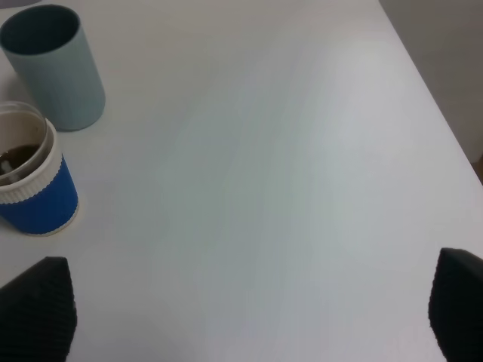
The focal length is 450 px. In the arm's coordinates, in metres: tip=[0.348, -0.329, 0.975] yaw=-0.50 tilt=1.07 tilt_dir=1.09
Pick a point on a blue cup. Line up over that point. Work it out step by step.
Blue cup: at (30, 182)
Going straight down, the gripper lands: below the picture
Gap right in the picture: about -0.155 m
Gap up in the picture: about 0.152 m
Picture right, in the arm's axes = (cos(yaw), sin(yaw)) = (cos(-0.50), sin(-0.50)) = (0.878, -0.479)
Picture up, in the arm's axes = (-sin(yaw), cos(yaw)) = (0.479, 0.878)
Move = gap right * picture right + gap up * picture up = -0.155 * (0.878, -0.479) + 0.152 * (0.479, 0.878) = (-0.063, 0.208) m
Target = tip + move = (0.348, -0.329) + (-0.063, 0.208) = (0.285, -0.121) m
Distance to move = sqrt((-0.063)^2 + 0.208^2) = 0.217 m
Already lined up (within 0.02 m)? 0.217 >= 0.02, so no
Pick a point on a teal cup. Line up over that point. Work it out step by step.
Teal cup: at (53, 68)
Going straight down, the gripper lands: below the picture
Gap right in the picture: about -0.166 m
Gap up in the picture: about 0.270 m
Picture right, in the arm's axes = (cos(yaw), sin(yaw)) = (cos(-0.50), sin(-0.50)) = (0.878, -0.479)
Picture up, in the arm's axes = (-sin(yaw), cos(yaw)) = (0.479, 0.878)
Move = gap right * picture right + gap up * picture up = -0.166 * (0.878, -0.479) + 0.270 * (0.479, 0.878) = (-0.016, 0.317) m
Target = tip + move = (0.348, -0.329) + (-0.016, 0.317) = (0.332, -0.012) m
Distance to move = sqrt((-0.016)^2 + 0.317^2) = 0.317 m
Already lined up (within 0.02 m)? 0.317 >= 0.02, so no
